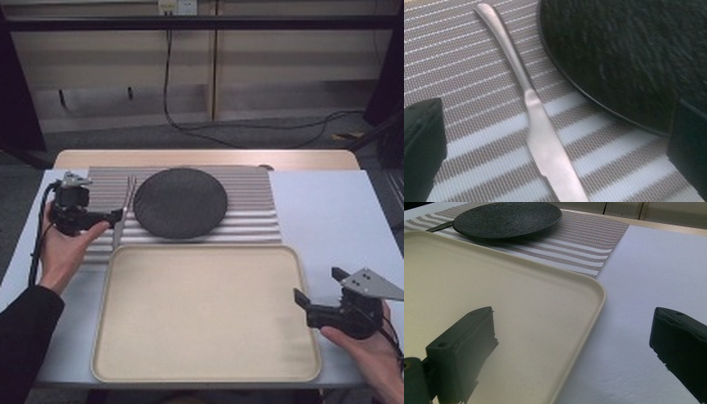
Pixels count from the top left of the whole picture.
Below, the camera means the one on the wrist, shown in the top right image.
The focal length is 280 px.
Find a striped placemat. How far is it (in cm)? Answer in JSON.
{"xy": [424, 62], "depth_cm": 21.6}
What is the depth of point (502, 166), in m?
0.172
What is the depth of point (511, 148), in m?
0.179
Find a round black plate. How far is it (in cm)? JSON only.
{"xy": [669, 30], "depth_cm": 23.2}
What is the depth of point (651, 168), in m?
0.174
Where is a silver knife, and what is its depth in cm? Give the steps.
Position in the image: (546, 146)
Opposite edges: (528, 134), (551, 123)
Size in the image = √((551 - 528)² + (134 - 123)²) = 25 px
Physical size ≈ 1.7 cm
Distance from the camera = focal length × physical size / size in the image = 280 × 1.7 / 25 = 19.0 cm
